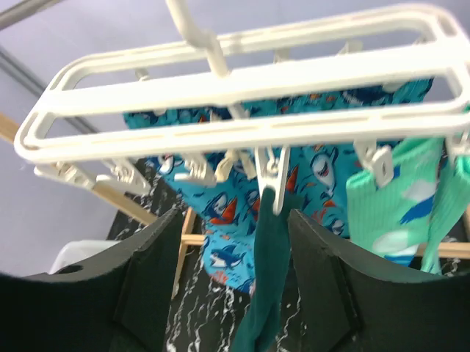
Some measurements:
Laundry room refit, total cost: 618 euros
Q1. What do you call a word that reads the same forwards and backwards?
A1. It is called a palindrome.

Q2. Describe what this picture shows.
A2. A black two-fingered gripper reaches toward a white plastic hanging rack with clips, with a dark green cloth hanging between its fingers and a mint-green cloth to the right, above a dark floral-patterned fabric.

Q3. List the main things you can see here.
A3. White hanging rack, clips, dark green cloth, mint-green cloth, patterned fabric, black gripper fingers

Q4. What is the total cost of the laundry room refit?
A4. The total cost is 618 euros.

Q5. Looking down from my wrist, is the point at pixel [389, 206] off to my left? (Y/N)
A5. N

